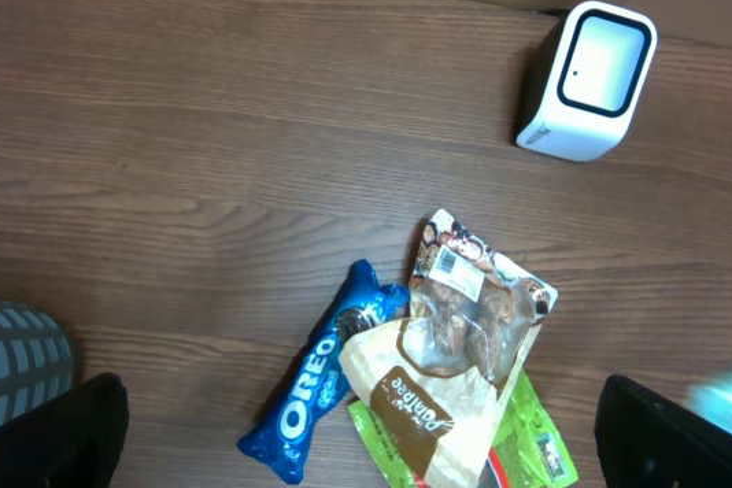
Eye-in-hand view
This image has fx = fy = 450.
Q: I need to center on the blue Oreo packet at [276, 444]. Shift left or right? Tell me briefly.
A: I'm going with left.
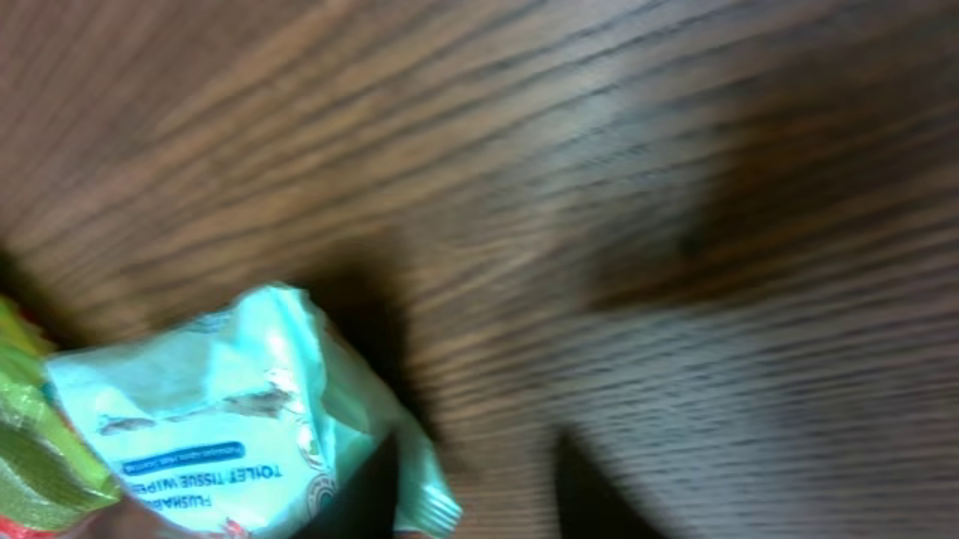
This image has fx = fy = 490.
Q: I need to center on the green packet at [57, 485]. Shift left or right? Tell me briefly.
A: I'm going with left.
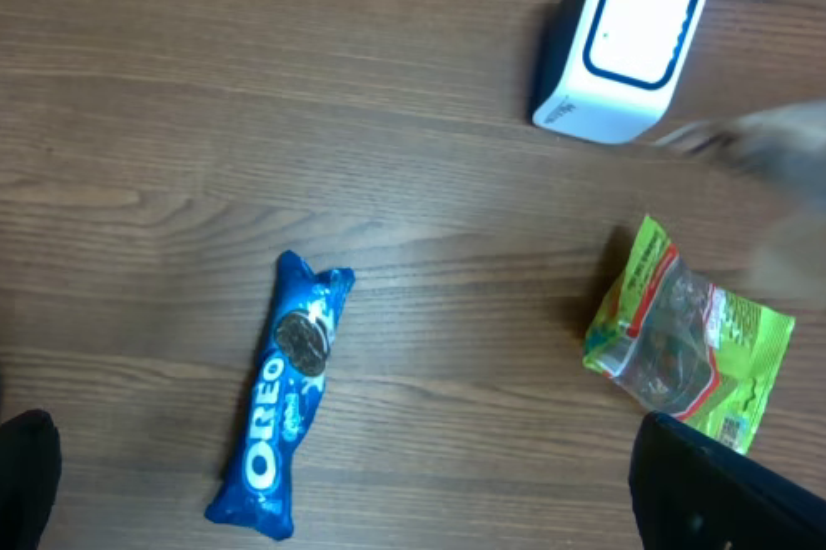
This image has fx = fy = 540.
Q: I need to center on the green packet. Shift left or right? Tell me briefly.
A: I'm going with right.
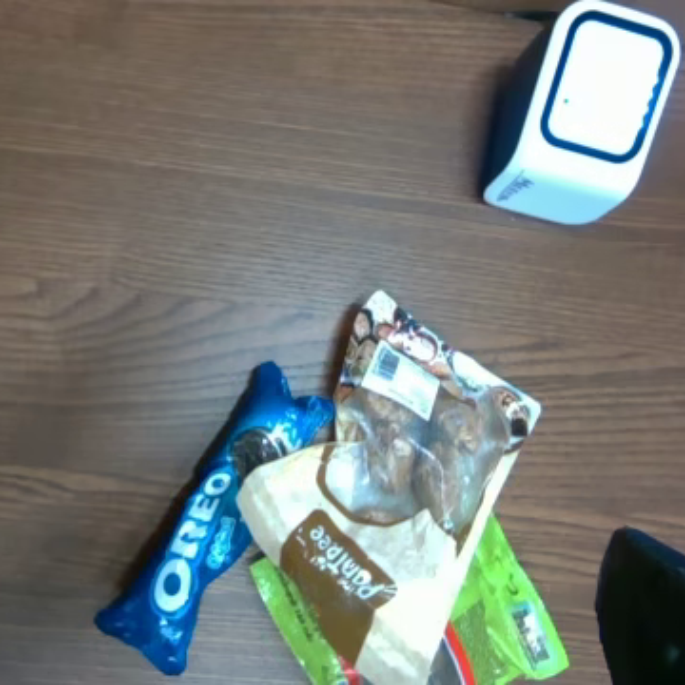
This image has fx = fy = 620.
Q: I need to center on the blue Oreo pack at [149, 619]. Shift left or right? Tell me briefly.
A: I'm going with left.
